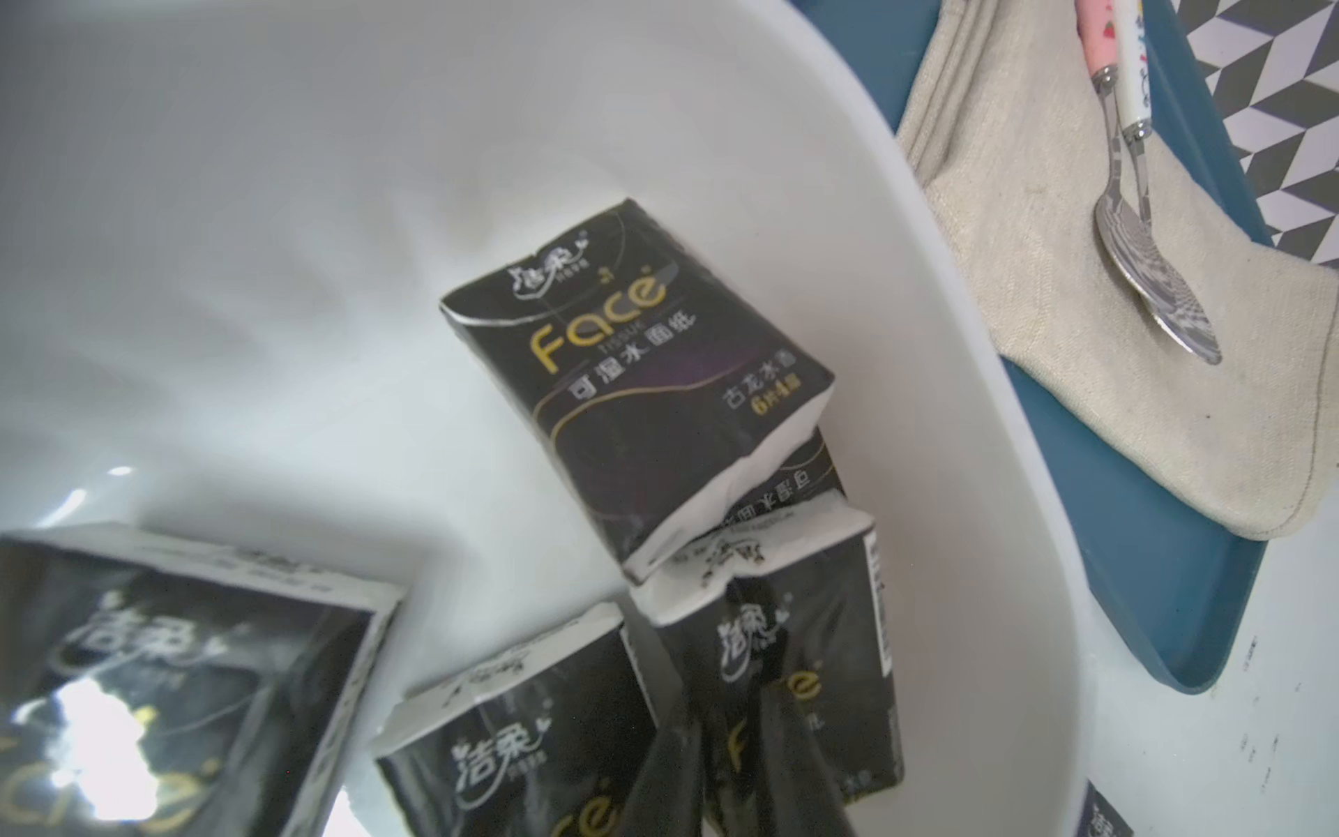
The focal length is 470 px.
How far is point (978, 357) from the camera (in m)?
0.076
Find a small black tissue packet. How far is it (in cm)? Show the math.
Pixel: (671, 399)
Opposite edges: (562, 234), (743, 496)
Size in pixels = √((743 - 562)² + (496 - 234)²) = 318 px
Real size ≈ 5.6 cm
Distance from the camera = focal length × real size / size in pixels = 470 × 5.6 / 318 = 8.3 cm
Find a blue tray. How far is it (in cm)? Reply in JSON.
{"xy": [1169, 565], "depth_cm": 20.5}
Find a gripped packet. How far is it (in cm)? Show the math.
Pixel: (764, 605)
Opposite edges: (692, 697), (884, 630)
Size in pixels = √((884 - 692)² + (697 - 630)²) = 203 px
Real size ≈ 3.6 cm
Distance from the camera = focal length × real size / size in pixels = 470 × 3.6 / 203 = 8.3 cm
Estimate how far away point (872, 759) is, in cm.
8.7
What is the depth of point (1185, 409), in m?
0.181
